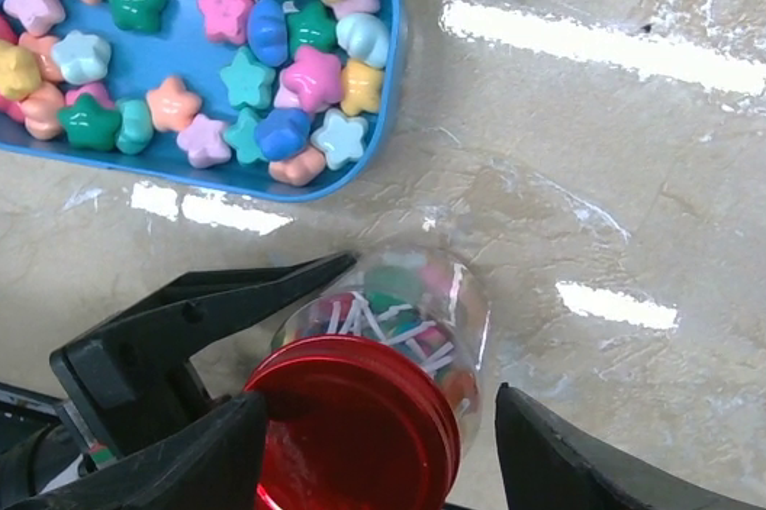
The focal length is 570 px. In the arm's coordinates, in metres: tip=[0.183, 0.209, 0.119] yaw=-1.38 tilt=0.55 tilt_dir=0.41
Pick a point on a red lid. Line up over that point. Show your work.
Red lid: pixel (361, 460)
Going straight down, the gripper lands at: (375, 399)
Error right in the image ≈ -0.004 m
Error up in the image ≈ -0.019 m
Image right, in the arm's axes = (cos(yaw), sin(yaw)) = (cos(-1.38), sin(-1.38)) = (0.190, -0.982)
Image up, in the arm's axes = (-sin(yaw), cos(yaw)) = (0.982, 0.190)
Move = error right × image right + error up × image up = -0.004 × (0.190, -0.982) + (-0.019) × (0.982, 0.190) = (-0.019, 0.000) m
Target = tip + move = (0.183, 0.209) + (-0.019, 0.000) = (0.164, 0.209) m
Distance to move = √((-0.019)² + 0.000²) = 0.019 m
Lined up already (within 0.02 m)? 0.019 < 0.02, so yes
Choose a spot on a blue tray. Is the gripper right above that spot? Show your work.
Blue tray: pixel (182, 52)
Going straight down, the gripper lands at: (375, 399)
Error right in the image ≈ -0.099 m
Error up in the image ≈ 0.099 m
Image right, in the arm's axes = (cos(yaw), sin(yaw)) = (cos(-1.38), sin(-1.38)) = (0.190, -0.982)
Image up, in the arm's axes = (-sin(yaw), cos(yaw)) = (0.982, 0.190)
Move = error right × image right + error up × image up = -0.099 × (0.190, -0.982) + 0.099 × (0.982, 0.190) = (0.078, 0.116) m
Target = tip + move = (0.183, 0.209) + (0.078, 0.116) = (0.261, 0.325) m
Distance to move = √(0.078² + 0.116²) = 0.140 m
Lined up (within 0.02 m)? 0.140 ≥ 0.02, so no
